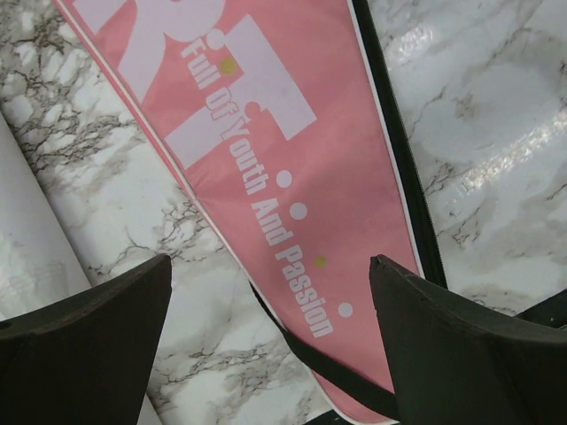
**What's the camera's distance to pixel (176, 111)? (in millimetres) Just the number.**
248

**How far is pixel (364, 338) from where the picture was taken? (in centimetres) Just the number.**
24.4

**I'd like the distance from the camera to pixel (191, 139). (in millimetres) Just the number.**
250

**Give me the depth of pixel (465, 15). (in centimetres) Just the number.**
21.3

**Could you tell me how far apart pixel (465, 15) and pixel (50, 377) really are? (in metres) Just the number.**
0.266

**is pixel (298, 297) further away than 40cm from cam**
No

